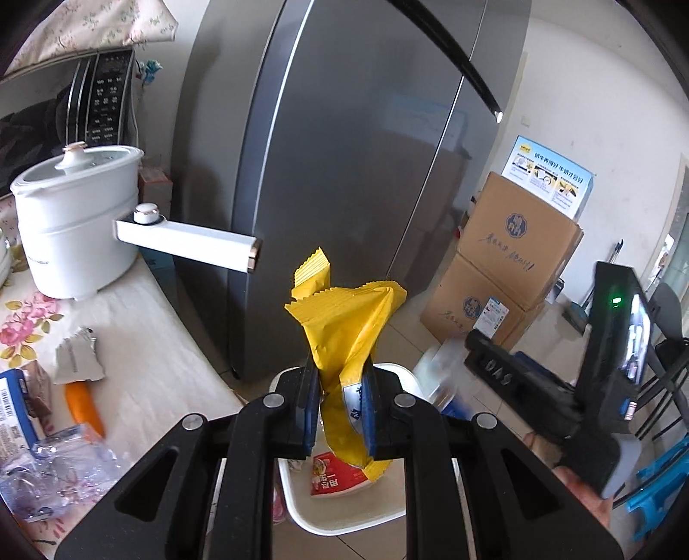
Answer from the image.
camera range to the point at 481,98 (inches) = 20.5
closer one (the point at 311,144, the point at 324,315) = point at 324,315
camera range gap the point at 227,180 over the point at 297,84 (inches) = 4.9
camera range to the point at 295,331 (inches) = 21.6
